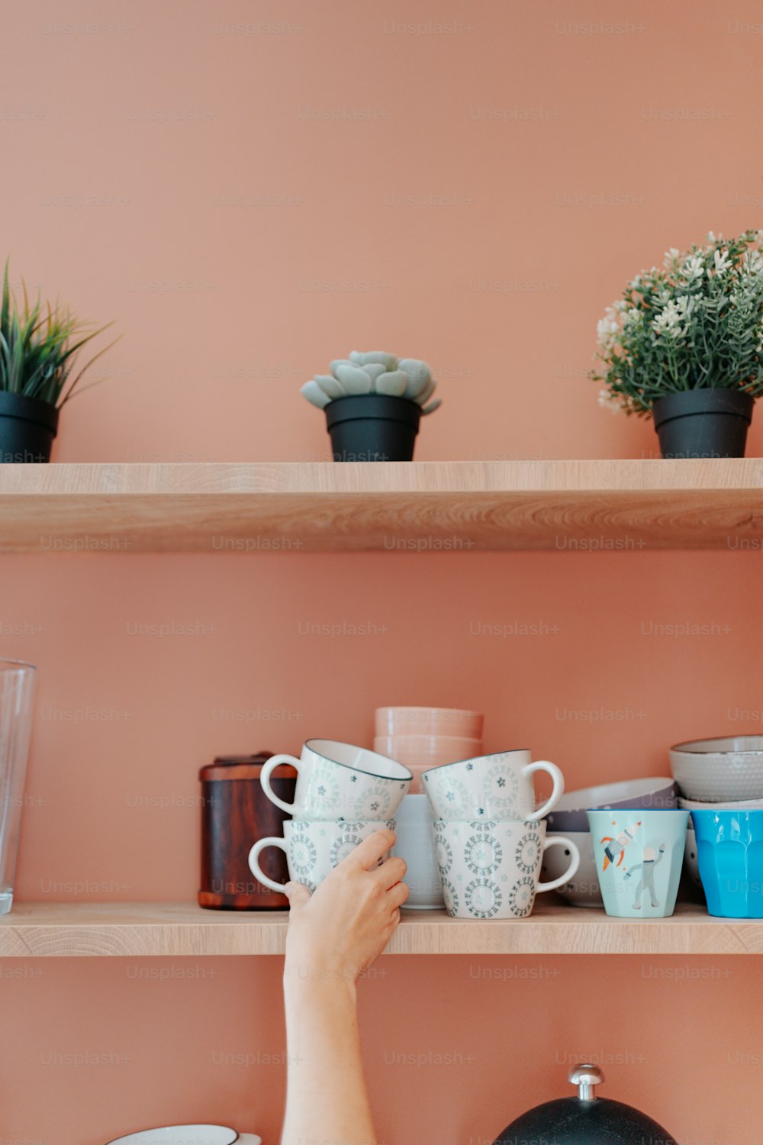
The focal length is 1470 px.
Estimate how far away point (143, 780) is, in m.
1.371
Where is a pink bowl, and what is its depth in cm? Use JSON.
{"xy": [429, 721], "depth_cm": 124.9}
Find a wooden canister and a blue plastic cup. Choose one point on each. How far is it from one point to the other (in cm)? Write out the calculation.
Wooden canister: pixel (242, 831), depth ≈ 122.1 cm
Blue plastic cup: pixel (639, 860), depth ≈ 115.7 cm
Gap in the image plane ≈ 31.9 cm
Depth gap = 122.1 - 115.7 = 6.4 cm
Total distance = √(gap in the image plane² + depth gap²) = √(31.9² + 6.4²) = 32.5 cm
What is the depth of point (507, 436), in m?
1.429
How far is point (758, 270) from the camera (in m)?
1.217
